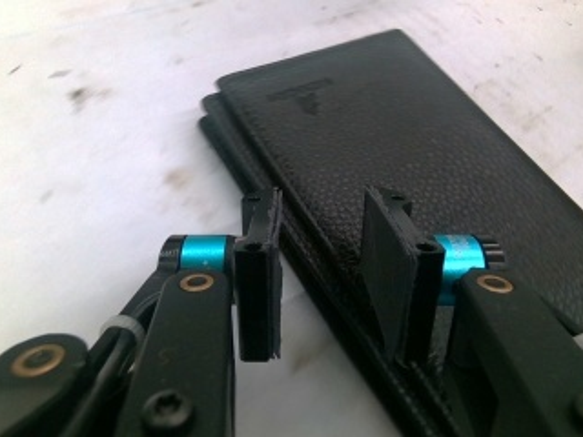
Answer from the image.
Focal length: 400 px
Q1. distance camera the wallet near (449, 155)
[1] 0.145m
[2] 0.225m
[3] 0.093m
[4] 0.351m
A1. 1

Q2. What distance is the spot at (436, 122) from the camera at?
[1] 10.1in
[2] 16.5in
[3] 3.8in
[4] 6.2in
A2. 4

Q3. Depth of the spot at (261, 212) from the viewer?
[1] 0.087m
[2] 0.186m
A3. 1

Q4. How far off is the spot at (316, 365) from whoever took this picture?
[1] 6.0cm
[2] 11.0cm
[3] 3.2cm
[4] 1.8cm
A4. 2

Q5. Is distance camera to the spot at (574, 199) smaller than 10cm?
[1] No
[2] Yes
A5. 1

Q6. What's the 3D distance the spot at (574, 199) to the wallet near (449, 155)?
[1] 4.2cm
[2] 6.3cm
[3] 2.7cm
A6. 2

